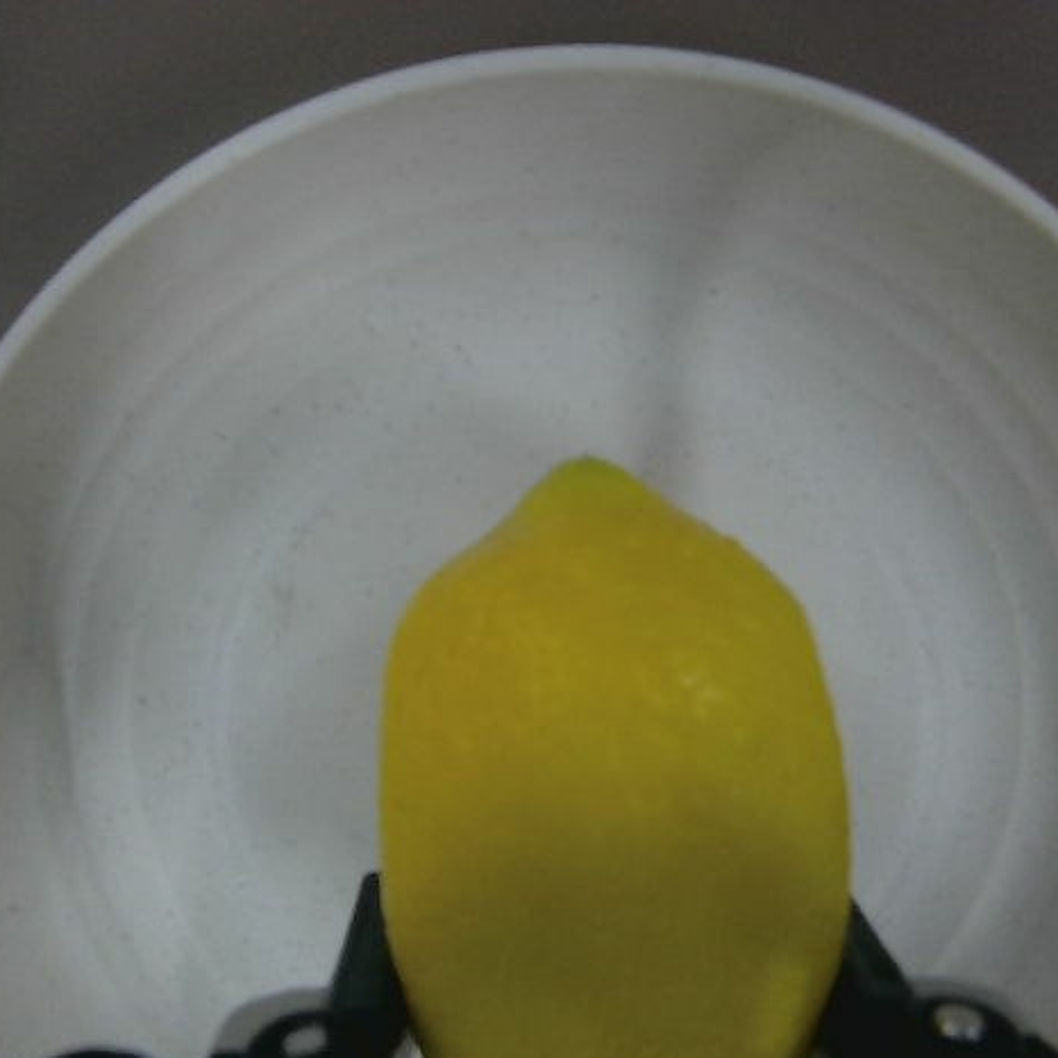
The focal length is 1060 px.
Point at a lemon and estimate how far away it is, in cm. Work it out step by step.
Position in the image: (614, 804)
Edges: (382, 774), (841, 774)
Size in pixels = 841 - 382 = 459 px
Actual size ≈ 5.4 cm
Distance from the camera = focal length · actual size / size in pixels = 1060 · 5.4 / 459 = 12.5 cm
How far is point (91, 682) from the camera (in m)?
0.166
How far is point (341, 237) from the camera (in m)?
0.149
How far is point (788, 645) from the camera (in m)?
0.125
